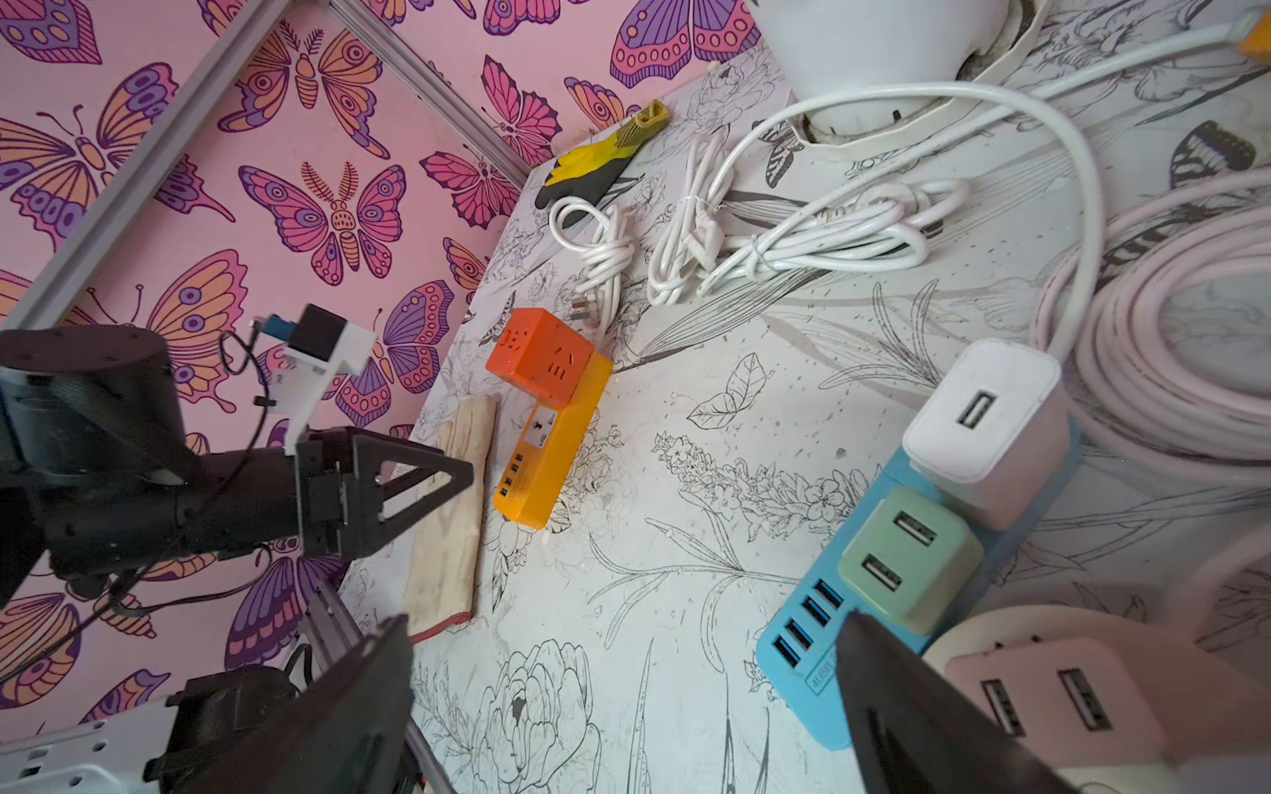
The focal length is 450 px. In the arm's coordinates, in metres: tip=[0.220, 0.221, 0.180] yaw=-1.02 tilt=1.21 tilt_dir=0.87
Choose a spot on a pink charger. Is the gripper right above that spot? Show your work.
Pink charger: pixel (1053, 693)
Spot straight below the gripper: (870, 696)
Offset right in the image ~ 0.066 m
Offset up in the image ~ -0.005 m
Image right, in the arm's axes = (cos(yaw), sin(yaw)) = (cos(-1.02), sin(-1.02)) = (0.523, -0.852)
Image up, in the arm's axes = (-sin(yaw), cos(yaw)) = (0.852, 0.523)
Move = offset right * image right + offset up * image up = 0.066 * (0.523, -0.852) + (-0.005) * (0.852, 0.523) = (0.030, -0.059) m
Target = tip + move = (0.220, 0.221) + (0.030, -0.059) = (0.250, 0.162) m
Distance to move = sqrt(0.030**2 + (-0.059)**2) = 0.066 m
Lined up (within 0.02 m)? 0.066 >= 0.02, so no
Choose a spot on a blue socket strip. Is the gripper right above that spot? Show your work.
Blue socket strip: pixel (807, 661)
Spot straight below the gripper: (870, 696)
Offset right in the image ~ -0.014 m
Offset up in the image ~ 0.011 m
Image right, in the arm's axes = (cos(yaw), sin(yaw)) = (cos(-1.02), sin(-1.02)) = (0.523, -0.852)
Image up, in the arm's axes = (-sin(yaw), cos(yaw)) = (0.852, 0.523)
Move = offset right * image right + offset up * image up = -0.014 * (0.523, -0.852) + 0.011 * (0.852, 0.523) = (0.002, 0.018) m
Target = tip + move = (0.220, 0.221) + (0.002, 0.018) = (0.222, 0.239) m
Distance to move = sqrt(0.002**2 + 0.018**2) = 0.018 m
Lined up (within 0.02 m)? 0.018 < 0.02, so yes
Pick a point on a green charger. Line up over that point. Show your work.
Green charger: pixel (907, 556)
Spot straight below the gripper: (870, 696)
Offset right in the image ~ 0.044 m
Offset up in the image ~ 0.032 m
Image right, in the arm's axes = (cos(yaw), sin(yaw)) = (cos(-1.02), sin(-1.02)) = (0.523, -0.852)
Image up, in the arm's axes = (-sin(yaw), cos(yaw)) = (0.852, 0.523)
Move = offset right * image right + offset up * image up = 0.044 * (0.523, -0.852) + 0.032 * (0.852, 0.523) = (0.050, -0.021) m
Target = tip + move = (0.220, 0.221) + (0.050, -0.021) = (0.270, 0.200) m
Distance to move = sqrt(0.050**2 + (-0.021)**2) = 0.054 m
Already lined up (within 0.02 m)? 0.054 >= 0.02, so no
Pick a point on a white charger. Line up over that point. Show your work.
White charger: pixel (984, 412)
Spot straight below the gripper: (870, 696)
Offset right in the image ~ 0.079 m
Offset up in the image ~ 0.064 m
Image right, in the arm's axes = (cos(yaw), sin(yaw)) = (cos(-1.02), sin(-1.02)) = (0.523, -0.852)
Image up, in the arm's axes = (-sin(yaw), cos(yaw)) = (0.852, 0.523)
Move = offset right * image right + offset up * image up = 0.079 * (0.523, -0.852) + 0.064 * (0.852, 0.523) = (0.096, -0.034) m
Target = tip + move = (0.220, 0.221) + (0.096, -0.034) = (0.316, 0.187) m
Distance to move = sqrt(0.096**2 + (-0.034)**2) = 0.102 m
Already lined up (within 0.02 m)? 0.102 >= 0.02, so no
